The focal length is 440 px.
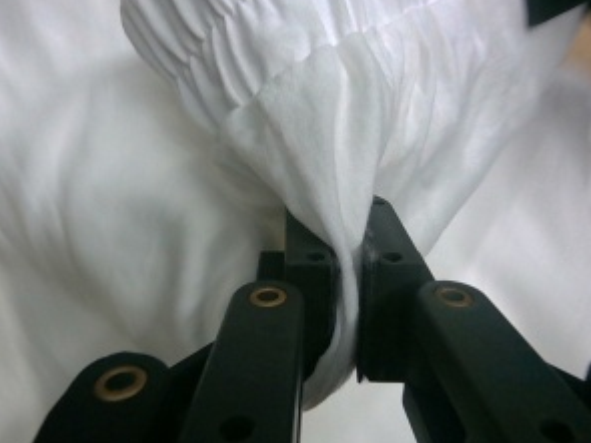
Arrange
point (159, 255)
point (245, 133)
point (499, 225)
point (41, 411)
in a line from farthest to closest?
point (499, 225), point (159, 255), point (41, 411), point (245, 133)

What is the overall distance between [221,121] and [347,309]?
60 millimetres

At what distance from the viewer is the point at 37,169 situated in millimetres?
195

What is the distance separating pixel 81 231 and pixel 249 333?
14.9 cm

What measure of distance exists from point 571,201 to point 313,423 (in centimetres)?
20.6

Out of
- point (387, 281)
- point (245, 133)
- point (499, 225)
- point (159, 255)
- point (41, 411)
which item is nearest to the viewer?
point (387, 281)

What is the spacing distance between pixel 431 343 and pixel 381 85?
0.063 m

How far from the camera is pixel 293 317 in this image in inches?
2.75

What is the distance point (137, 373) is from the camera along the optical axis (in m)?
0.062

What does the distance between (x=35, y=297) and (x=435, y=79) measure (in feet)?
0.564

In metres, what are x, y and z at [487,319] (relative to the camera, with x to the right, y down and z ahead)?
(0.030, 0.015, 0.068)

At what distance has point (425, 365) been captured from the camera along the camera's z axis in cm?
7.4

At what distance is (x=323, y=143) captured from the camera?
0.095 meters

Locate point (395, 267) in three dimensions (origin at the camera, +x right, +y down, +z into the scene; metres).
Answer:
(0.019, 0.009, 0.081)

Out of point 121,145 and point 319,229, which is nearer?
point 319,229

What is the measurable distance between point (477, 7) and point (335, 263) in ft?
0.400

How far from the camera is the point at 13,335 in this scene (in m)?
0.166

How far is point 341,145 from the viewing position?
9.6 centimetres

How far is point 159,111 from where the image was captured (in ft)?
0.741

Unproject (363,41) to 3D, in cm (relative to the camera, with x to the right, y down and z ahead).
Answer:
(1.7, -4.5, 10.9)

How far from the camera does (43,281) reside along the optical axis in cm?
17.9

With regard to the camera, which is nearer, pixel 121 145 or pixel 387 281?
pixel 387 281

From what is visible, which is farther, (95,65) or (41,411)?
(95,65)
